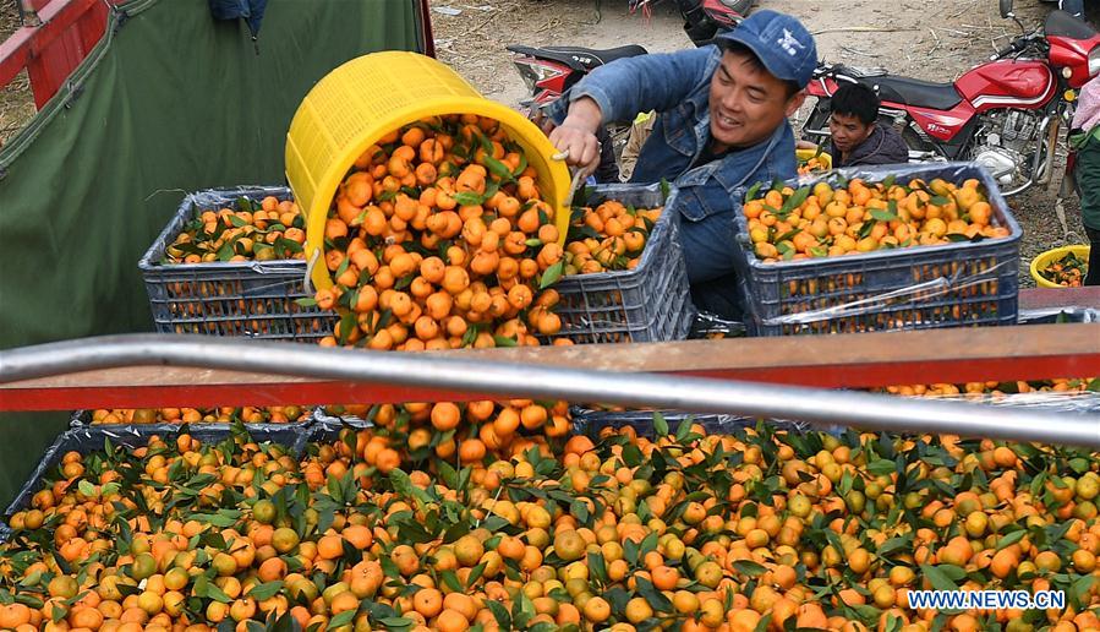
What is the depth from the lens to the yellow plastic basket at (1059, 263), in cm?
600.4
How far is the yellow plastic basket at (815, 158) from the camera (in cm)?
601.2
